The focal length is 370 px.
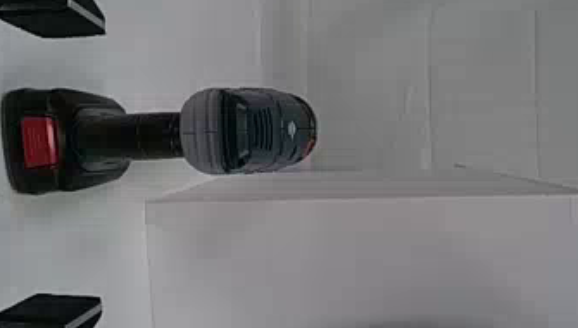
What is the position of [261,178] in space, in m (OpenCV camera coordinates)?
(-0.040, 0.021, 0.541)

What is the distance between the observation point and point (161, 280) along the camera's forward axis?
0.36 metres

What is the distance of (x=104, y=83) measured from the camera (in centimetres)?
31.3

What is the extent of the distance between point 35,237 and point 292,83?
0.74 m

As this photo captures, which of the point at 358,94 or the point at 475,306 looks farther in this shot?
the point at 358,94

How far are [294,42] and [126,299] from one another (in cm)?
72.9

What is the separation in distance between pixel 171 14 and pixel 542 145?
32.98 inches

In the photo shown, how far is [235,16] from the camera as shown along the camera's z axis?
722 mm

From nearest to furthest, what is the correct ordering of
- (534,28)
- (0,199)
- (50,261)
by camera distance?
(0,199), (50,261), (534,28)

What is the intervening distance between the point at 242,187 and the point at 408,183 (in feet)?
0.64

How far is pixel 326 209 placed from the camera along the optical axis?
0.34m

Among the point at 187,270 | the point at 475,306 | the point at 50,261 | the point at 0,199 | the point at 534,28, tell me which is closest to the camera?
the point at 0,199

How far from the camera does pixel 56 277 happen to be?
0.25 metres

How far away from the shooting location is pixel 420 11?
87.3 cm

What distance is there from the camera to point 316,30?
0.90 meters

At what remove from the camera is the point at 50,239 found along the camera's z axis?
24.8 centimetres

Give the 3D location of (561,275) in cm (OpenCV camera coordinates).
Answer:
(22.8, 9.3, 31.5)

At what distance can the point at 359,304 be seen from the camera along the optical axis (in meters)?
0.34

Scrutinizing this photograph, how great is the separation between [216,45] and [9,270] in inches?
18.31

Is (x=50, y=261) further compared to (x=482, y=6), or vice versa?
(x=482, y=6)

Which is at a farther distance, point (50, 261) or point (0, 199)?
point (50, 261)

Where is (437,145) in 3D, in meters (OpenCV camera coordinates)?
(0.349, -0.043, 0.885)

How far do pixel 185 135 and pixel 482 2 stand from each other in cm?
90.9
